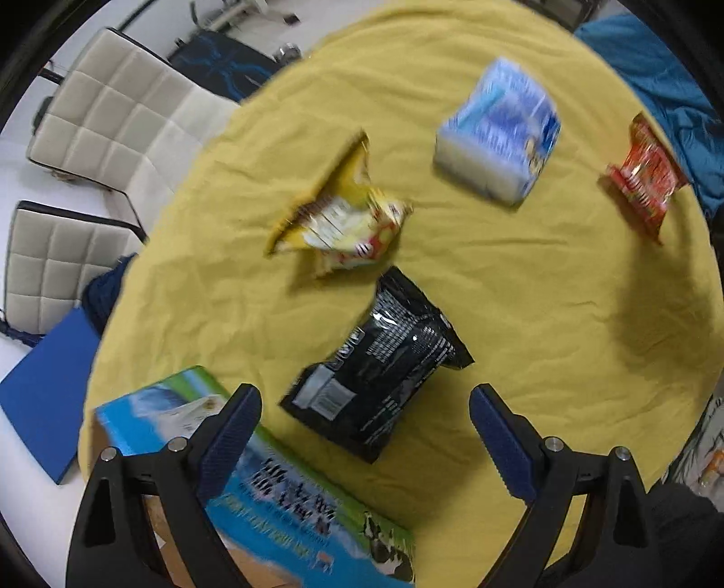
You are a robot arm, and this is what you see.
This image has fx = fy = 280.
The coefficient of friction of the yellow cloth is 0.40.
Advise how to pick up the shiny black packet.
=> Grip it gently across its middle so the contents aren't crushed.
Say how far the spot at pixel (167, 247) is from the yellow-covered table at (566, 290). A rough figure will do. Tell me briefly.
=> Estimated: 29 cm.
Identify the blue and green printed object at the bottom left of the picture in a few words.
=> A printed cardboard box
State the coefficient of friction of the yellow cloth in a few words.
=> 0.40
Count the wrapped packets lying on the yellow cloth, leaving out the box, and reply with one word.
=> Four
